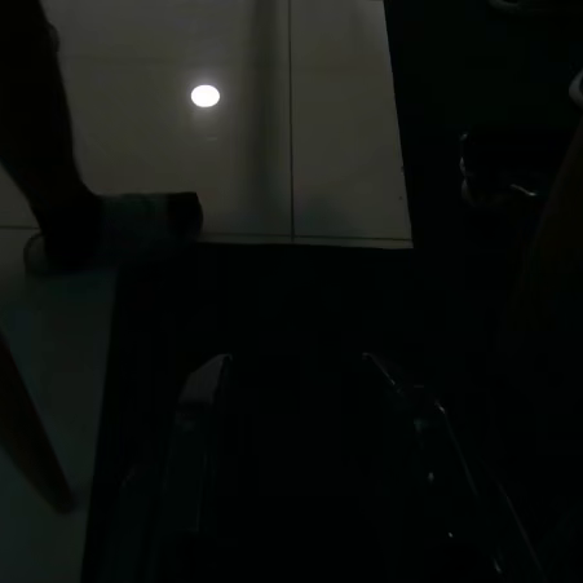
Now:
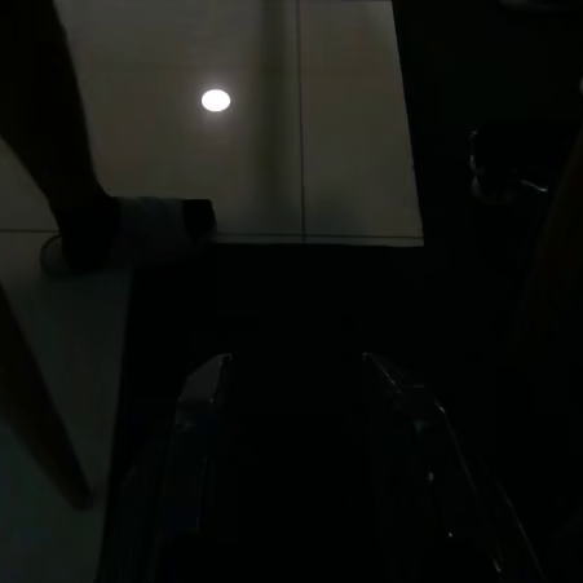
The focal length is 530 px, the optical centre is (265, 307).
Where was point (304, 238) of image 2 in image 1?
[293, 238]
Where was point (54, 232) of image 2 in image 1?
[37, 230]
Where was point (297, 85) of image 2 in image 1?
[288, 83]
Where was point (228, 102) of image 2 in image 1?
[217, 98]
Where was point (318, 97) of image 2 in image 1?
[309, 95]
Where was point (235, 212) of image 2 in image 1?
[224, 211]
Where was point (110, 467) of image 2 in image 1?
[93, 469]
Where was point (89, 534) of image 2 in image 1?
[71, 538]
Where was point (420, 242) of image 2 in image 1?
[410, 244]
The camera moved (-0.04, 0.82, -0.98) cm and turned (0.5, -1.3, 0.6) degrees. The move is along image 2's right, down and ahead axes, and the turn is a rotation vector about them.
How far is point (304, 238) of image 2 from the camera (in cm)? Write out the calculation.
Same point in image 1: (293, 238)
Lens distortion: small
Corrected for the turn = (293, 238) rotated by (-0.5, 1.3, -0.6) degrees = (304, 242)
Parallax in y = 242 - 238 = 4 px, too small to triangulate
Depth ~ 88.1 cm
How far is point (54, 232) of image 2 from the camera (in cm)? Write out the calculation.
Same point in image 1: (37, 230)
Lens distortion: small
Corrected for the turn = (37, 230) rotated by (-0.5, 1.3, -0.6) degrees = (51, 238)
Parallax in y = 238 - 232 = 6 px, too small to triangulate
Depth ~ 89.6 cm
